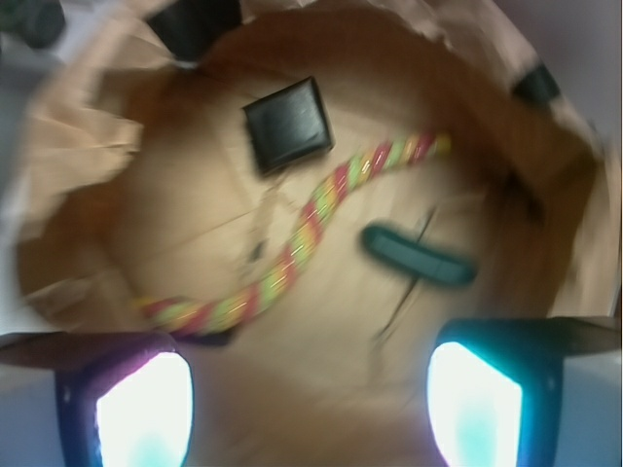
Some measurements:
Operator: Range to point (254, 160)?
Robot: 21.4 centimeters
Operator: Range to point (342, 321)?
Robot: 21.6 centimeters
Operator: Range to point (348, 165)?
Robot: 21.0 centimeters
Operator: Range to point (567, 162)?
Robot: 13.2 centimeters
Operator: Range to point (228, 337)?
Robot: 20.8 centimeters
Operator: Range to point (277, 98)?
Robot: 18.9 centimeters
